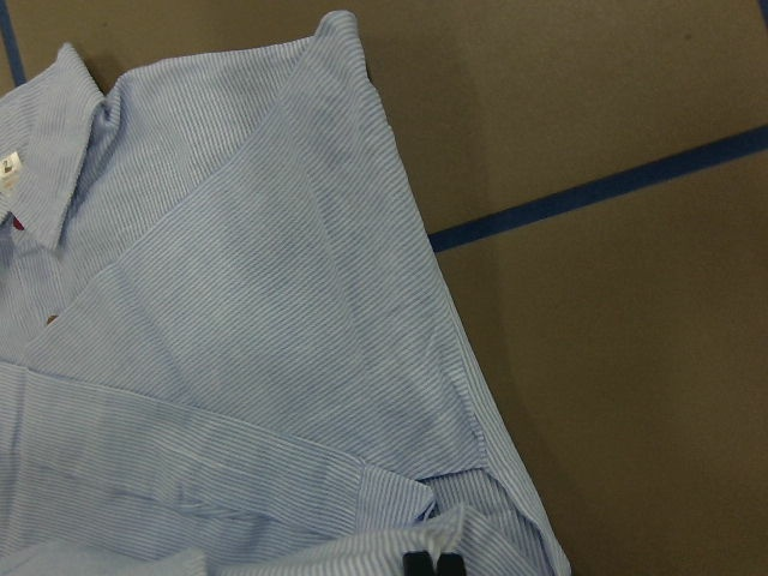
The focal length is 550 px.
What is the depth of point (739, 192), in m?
0.238
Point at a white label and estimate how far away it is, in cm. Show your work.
Location: (12, 162)
Opposite edges: (10, 154), (10, 196)
Apparent span = 196 − 154 = 42 px
Physical span ≈ 2.7 cm
Depth = focal length × physical span ÷ apparent span = 550 × 2.7 ÷ 42 = 35.4 cm
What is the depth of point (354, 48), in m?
0.271
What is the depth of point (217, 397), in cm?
31.2
